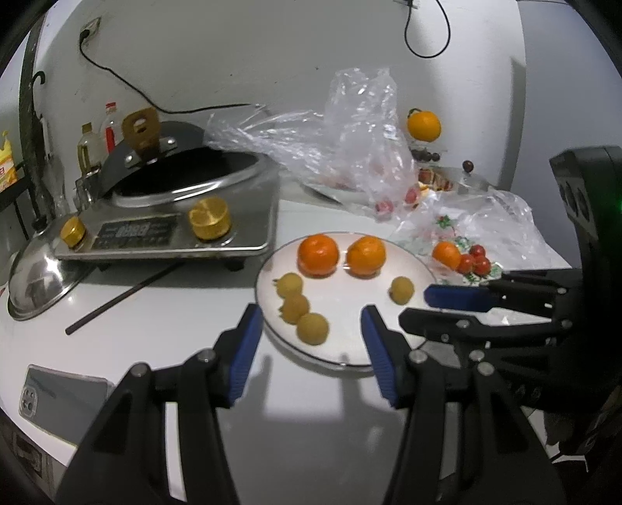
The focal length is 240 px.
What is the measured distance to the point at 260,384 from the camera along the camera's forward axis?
0.533 feet

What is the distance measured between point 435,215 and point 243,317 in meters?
0.314

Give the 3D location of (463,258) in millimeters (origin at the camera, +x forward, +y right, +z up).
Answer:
(269, 203, -10)

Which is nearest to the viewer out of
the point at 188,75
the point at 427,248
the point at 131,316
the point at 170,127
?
the point at 131,316

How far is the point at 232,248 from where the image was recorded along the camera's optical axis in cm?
20.7

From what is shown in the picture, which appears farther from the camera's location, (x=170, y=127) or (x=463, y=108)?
(x=463, y=108)

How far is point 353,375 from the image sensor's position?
0.170 meters

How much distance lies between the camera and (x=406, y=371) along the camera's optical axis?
7.1 centimetres

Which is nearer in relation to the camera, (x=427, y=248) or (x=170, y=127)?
(x=427, y=248)

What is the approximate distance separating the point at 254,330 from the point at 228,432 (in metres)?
0.101

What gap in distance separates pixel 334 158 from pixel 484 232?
0.956ft

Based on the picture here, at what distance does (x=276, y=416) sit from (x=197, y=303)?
0.476ft

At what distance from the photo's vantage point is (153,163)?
30.1 centimetres

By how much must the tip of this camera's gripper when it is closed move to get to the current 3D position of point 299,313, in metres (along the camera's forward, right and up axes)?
(0.066, -0.008, -0.018)

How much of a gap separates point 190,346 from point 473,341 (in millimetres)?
215

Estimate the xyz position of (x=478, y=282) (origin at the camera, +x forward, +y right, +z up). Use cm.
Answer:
(26.0, 22.6, -4.2)

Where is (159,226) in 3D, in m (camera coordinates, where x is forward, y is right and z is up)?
(0.220, -0.162, 0.027)

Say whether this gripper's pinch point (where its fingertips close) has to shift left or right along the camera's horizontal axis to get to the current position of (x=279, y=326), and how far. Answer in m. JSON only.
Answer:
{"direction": "left", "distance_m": 0.024}

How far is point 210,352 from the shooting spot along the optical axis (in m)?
0.076

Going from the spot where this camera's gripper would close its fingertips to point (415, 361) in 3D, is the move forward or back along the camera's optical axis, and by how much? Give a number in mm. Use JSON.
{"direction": "back", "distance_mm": 59}

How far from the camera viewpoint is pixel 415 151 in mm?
564

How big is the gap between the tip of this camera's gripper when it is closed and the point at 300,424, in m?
0.088

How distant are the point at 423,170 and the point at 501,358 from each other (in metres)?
0.575

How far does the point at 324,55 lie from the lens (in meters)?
0.477

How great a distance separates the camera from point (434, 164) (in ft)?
1.871

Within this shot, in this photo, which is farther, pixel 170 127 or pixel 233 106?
pixel 233 106

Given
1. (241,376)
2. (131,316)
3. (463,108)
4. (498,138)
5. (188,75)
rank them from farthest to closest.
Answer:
(498,138), (463,108), (188,75), (131,316), (241,376)
